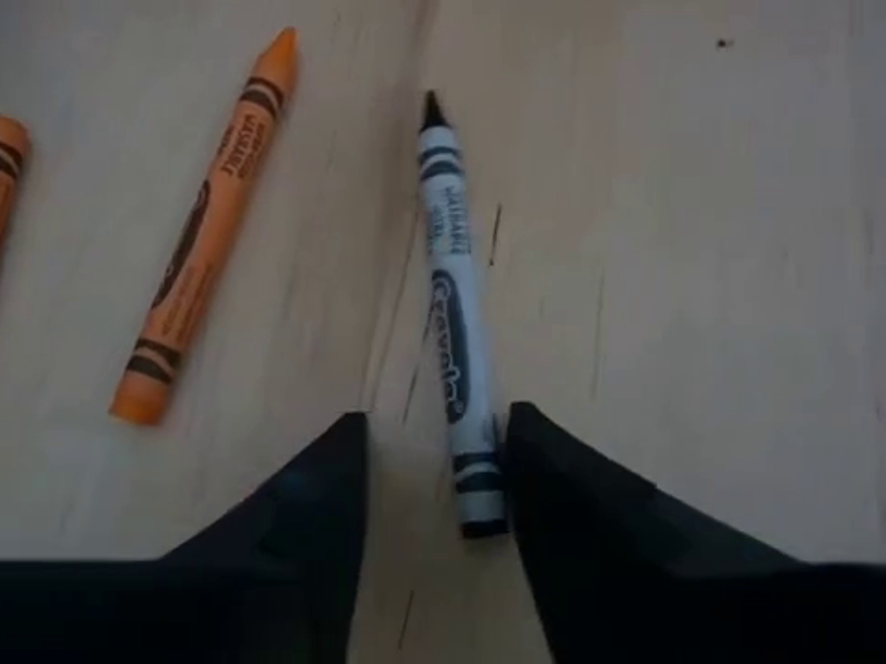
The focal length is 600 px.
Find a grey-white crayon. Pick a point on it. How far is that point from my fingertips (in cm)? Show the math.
Where the fingertips would meet: at (438, 435), depth: about 10.9 cm
Grey-white crayon: at (454, 314), depth: about 10.8 cm
Ahead = object depth - fingertip depth = 10.8 - 10.9 = -0.1 cm
Right of the fingertips: about 0.3 cm
Down from the fingertips: about -2.2 cm
Distance = sqrt(ahead^2 + right^2 + down^2) = sqrt((-0.1)^2 + 0.3^2 + (-2.2)^2) = 2.2 cm
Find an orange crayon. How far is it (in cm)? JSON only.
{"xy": [216, 213], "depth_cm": 11.3}
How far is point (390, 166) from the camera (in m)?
0.121
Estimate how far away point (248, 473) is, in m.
0.105
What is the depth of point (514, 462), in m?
0.097
